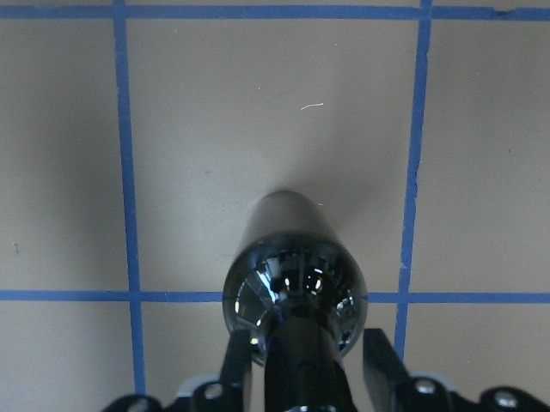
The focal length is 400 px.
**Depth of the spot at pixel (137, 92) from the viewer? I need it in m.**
About 0.323 metres from the camera.

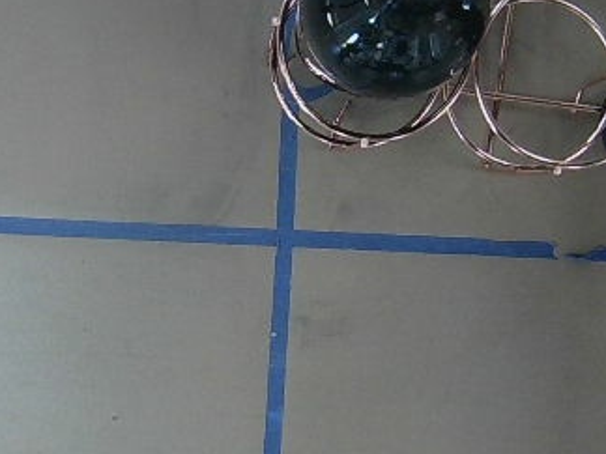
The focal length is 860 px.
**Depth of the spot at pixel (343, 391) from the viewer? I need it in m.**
About 0.500 metres from the camera.

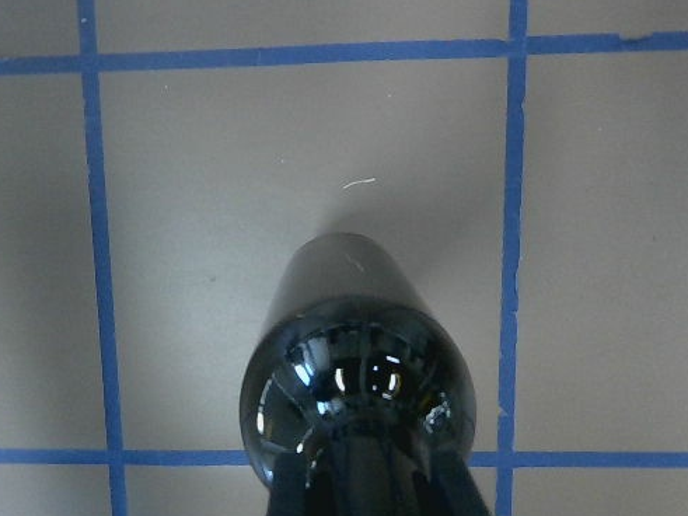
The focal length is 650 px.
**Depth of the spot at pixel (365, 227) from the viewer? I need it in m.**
About 0.375 metres from the camera.

